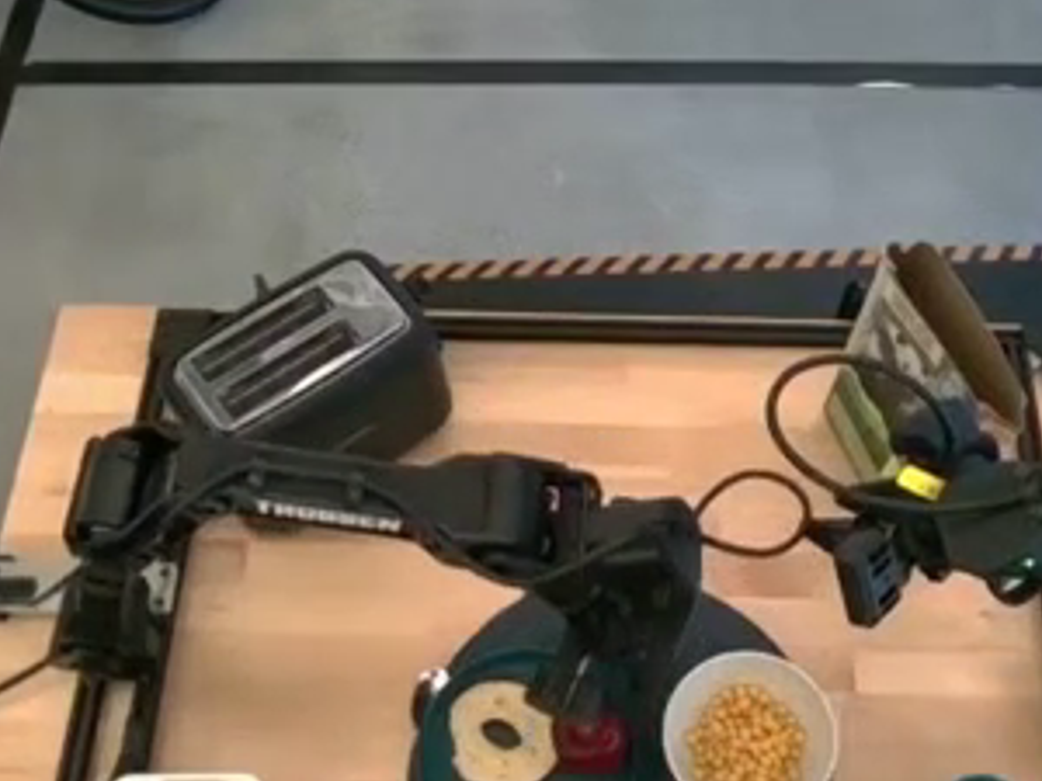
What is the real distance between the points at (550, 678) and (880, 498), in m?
0.276
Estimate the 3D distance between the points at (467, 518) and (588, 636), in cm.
19.5
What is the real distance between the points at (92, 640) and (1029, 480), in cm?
72.7
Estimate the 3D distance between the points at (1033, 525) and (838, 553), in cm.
12.7
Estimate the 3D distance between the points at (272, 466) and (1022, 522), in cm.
43.6
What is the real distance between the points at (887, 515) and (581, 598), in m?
0.225
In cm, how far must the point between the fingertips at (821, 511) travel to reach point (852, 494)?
2.6
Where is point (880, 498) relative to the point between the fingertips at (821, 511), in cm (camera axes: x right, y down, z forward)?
3.9, -1.0, -1.3
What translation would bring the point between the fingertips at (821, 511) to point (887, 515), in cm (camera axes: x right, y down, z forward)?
4.5, 0.2, -0.9
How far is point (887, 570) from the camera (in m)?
0.679
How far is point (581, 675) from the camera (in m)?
0.823
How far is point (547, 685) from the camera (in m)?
0.831
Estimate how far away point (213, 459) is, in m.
0.671
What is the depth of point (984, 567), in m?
0.684
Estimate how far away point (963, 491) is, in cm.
60.8
